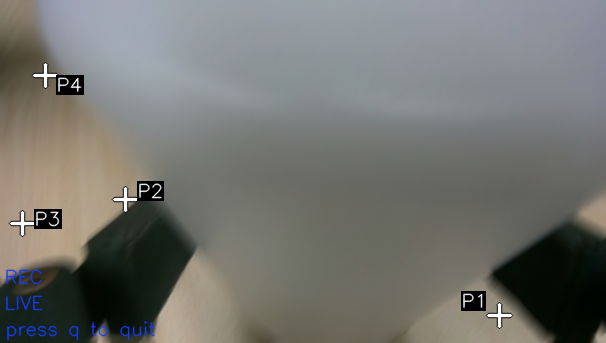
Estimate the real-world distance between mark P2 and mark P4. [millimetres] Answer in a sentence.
They're about 135 mm apart.
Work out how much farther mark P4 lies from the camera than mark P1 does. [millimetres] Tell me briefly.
Close to 91 mm.
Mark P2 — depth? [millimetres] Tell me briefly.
157 mm or so.
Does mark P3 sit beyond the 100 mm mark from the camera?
yes
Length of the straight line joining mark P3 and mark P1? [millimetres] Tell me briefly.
Looks like 219 mm.
